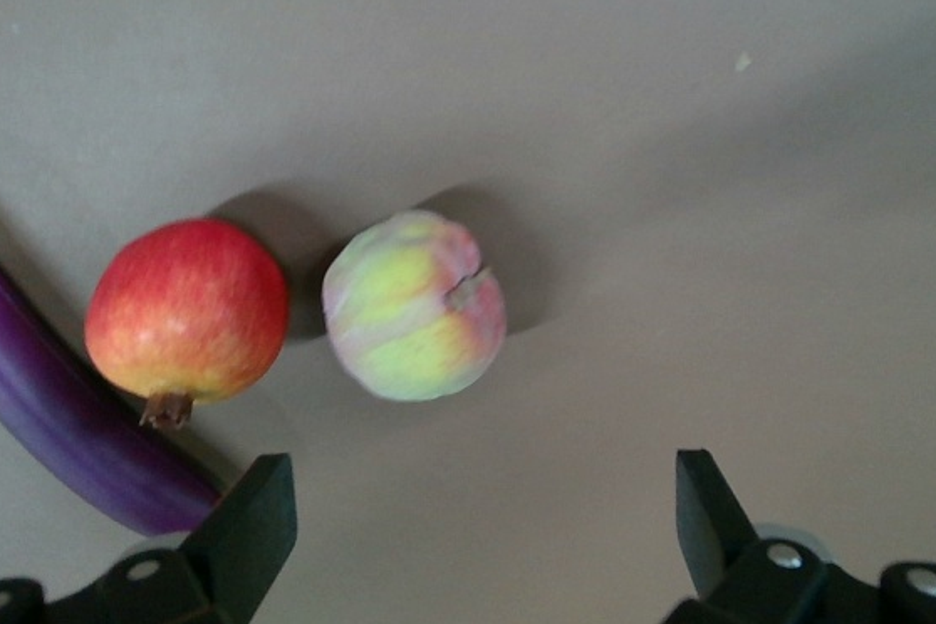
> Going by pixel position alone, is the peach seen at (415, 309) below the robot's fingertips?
no
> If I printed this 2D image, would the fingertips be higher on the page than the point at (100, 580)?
yes
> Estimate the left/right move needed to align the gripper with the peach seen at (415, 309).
31 mm left
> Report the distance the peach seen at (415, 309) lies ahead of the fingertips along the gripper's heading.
82 mm
